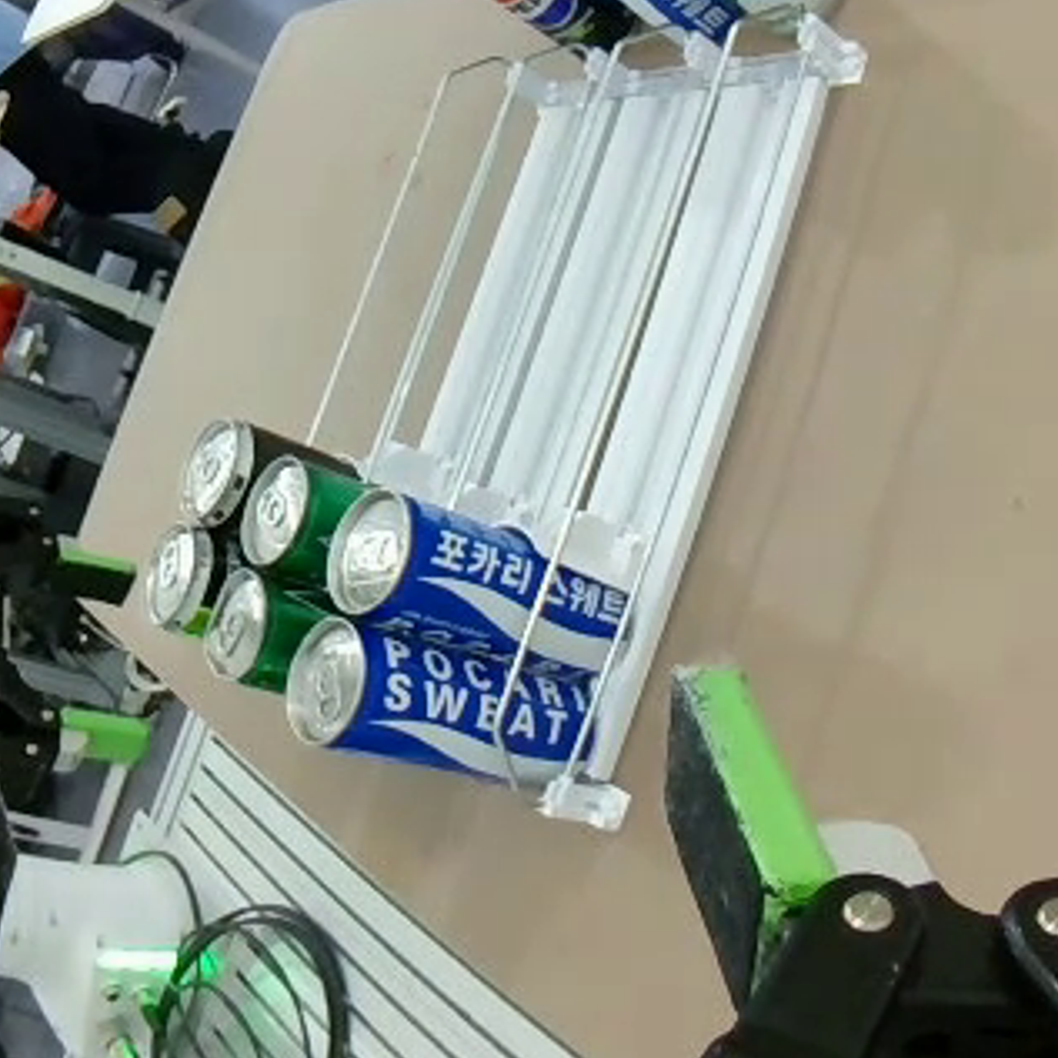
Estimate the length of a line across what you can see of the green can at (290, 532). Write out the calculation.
True size ~ 5.3 cm
Edges: (271, 578), (317, 467)
Apparent size = sqrt((317 - 271)**2 + (578 - 467)**2) = 120 px
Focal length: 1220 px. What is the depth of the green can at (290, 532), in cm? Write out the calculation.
Distance from the camera = focal length * true size / apparent size = 1220 * 5.3 / 120 = 53.9 cm
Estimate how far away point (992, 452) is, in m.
0.427
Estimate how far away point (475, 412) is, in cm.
67.6
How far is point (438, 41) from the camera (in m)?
0.879
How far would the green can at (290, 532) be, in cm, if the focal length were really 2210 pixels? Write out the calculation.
Distance from the camera = focal length * true size / apparent size = 2210 * 5.3 / 120 = 97.6 cm
